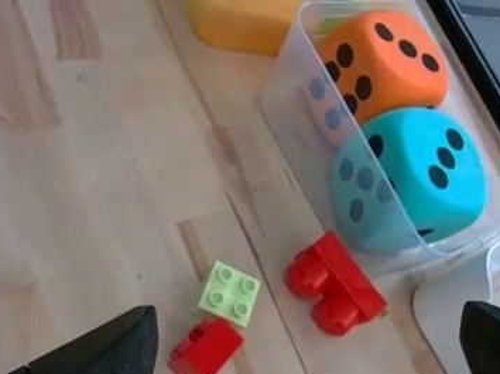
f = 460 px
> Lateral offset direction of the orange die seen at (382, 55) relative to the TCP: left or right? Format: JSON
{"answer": "right"}
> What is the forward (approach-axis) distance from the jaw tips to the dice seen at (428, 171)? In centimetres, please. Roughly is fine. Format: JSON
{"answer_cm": 20}
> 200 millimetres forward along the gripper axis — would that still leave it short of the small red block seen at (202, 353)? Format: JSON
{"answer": false}
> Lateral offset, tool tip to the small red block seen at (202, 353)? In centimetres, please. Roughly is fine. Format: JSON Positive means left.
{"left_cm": 5}
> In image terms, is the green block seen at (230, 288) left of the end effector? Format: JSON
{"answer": true}
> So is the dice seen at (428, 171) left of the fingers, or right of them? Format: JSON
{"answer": "right"}
